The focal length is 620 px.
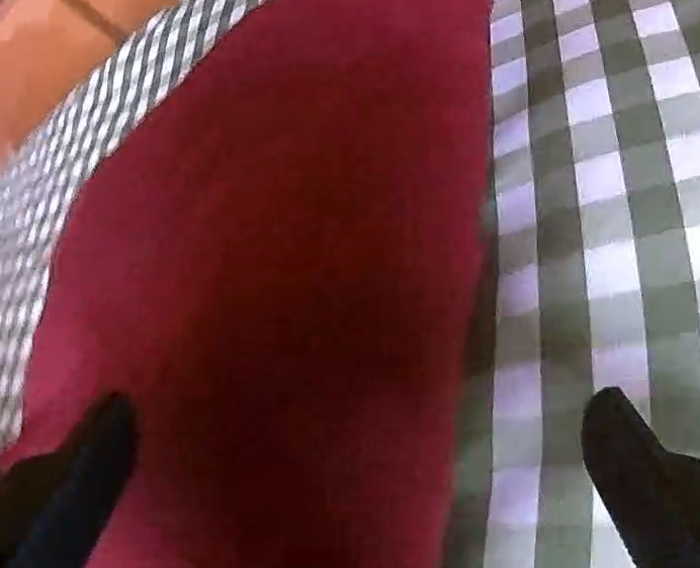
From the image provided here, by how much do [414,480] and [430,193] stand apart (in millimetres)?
88

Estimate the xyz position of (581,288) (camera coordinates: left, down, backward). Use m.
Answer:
(-0.061, 0.002, -0.156)

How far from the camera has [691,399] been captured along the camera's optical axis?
126mm

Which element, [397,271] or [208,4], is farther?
[208,4]

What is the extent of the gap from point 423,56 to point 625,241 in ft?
0.35

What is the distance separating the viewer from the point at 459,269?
0.18 meters

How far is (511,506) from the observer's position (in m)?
0.14

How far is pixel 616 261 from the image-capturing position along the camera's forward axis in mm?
153

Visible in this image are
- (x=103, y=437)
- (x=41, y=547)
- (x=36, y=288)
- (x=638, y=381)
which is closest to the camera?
(x=41, y=547)

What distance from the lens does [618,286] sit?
0.15 m

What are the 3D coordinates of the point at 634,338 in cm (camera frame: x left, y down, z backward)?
(-7.0, 1.4, -14.1)

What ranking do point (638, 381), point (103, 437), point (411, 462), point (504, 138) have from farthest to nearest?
1. point (504, 138)
2. point (411, 462)
3. point (638, 381)
4. point (103, 437)

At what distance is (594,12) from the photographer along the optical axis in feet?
0.62

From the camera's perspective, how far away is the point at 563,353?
0.15 metres

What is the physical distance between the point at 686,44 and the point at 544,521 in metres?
0.14

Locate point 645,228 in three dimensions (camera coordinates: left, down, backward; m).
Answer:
(-0.078, -0.014, -0.150)

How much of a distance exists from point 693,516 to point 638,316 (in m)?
0.08

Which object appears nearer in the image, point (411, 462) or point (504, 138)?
point (411, 462)

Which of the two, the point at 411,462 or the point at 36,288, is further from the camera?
the point at 36,288

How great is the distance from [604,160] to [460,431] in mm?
87

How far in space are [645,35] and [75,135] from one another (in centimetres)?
46.9

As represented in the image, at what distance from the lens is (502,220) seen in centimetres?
18.2

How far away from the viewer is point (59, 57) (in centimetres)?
65.4
